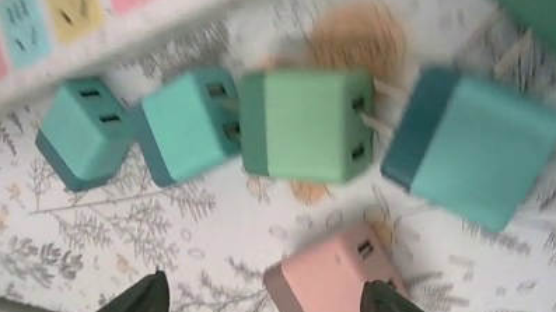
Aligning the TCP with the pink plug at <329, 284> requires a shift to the right.
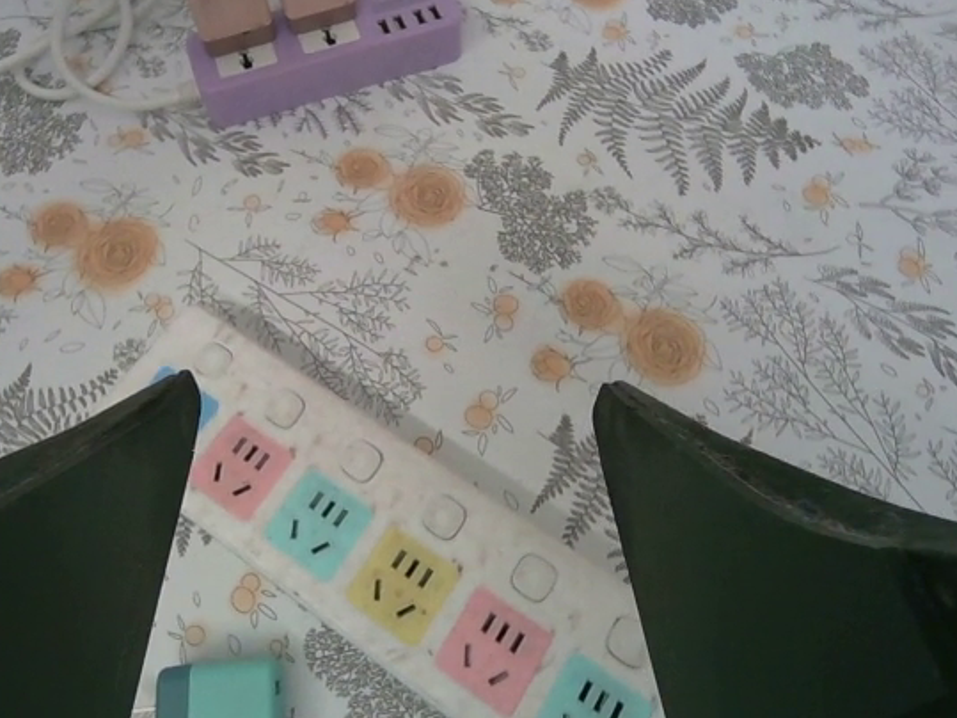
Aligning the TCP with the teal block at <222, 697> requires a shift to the left.
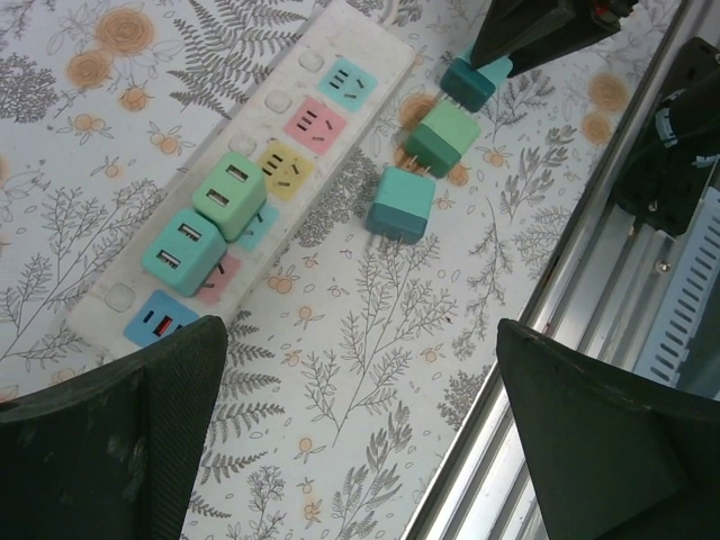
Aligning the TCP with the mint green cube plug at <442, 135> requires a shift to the right.
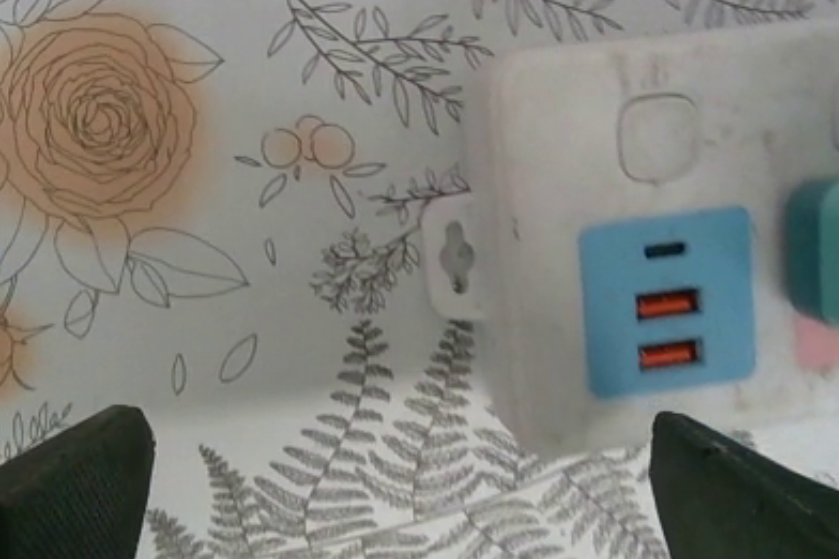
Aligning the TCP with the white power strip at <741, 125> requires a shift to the right.
